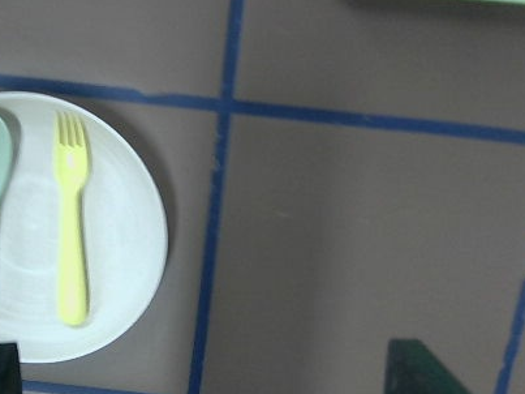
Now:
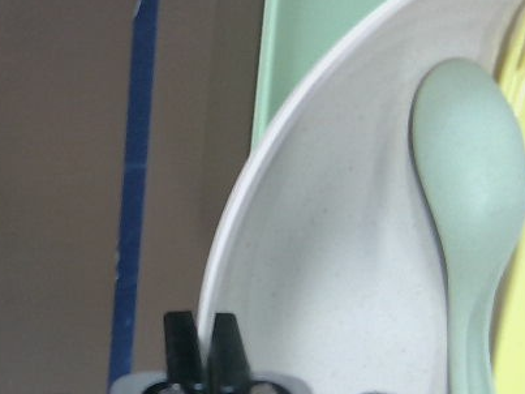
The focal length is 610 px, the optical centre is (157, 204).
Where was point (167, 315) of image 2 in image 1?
on the gripper
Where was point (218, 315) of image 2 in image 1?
on the gripper
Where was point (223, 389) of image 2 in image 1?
on the gripper
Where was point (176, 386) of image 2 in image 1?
on the gripper
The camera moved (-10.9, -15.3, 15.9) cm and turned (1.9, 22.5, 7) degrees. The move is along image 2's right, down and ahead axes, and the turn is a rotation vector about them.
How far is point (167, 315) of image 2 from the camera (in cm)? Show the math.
Match in image 1: it moves with the camera, so can't triangulate
Depth by eye ≈ 15.3 cm
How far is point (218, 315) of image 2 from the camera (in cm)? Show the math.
Match in image 1: it moves with the camera, so can't triangulate
Depth by eye ≈ 15.2 cm
